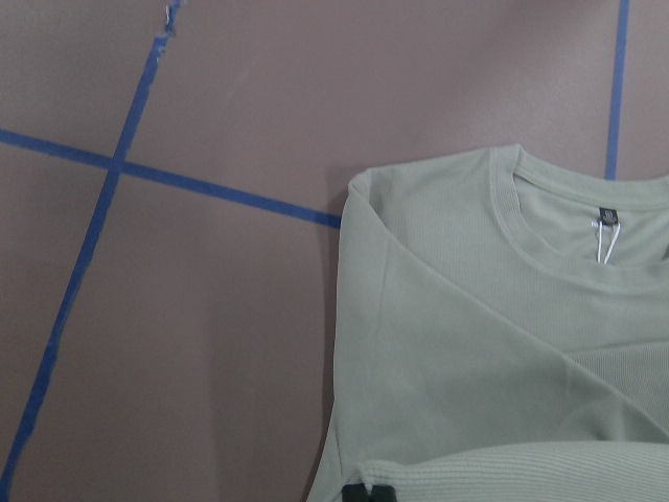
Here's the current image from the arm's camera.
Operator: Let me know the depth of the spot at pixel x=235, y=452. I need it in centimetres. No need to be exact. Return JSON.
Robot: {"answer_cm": 34}
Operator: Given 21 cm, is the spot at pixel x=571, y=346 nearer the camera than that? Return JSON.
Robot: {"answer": false}
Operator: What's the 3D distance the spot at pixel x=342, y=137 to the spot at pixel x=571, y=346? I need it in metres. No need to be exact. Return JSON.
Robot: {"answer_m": 0.25}
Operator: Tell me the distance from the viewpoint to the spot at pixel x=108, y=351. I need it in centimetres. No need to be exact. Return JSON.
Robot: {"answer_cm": 34}
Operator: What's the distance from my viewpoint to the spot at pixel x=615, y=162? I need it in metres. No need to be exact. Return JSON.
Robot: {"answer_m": 0.43}
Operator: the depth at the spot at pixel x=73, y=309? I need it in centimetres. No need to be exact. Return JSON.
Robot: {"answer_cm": 34}
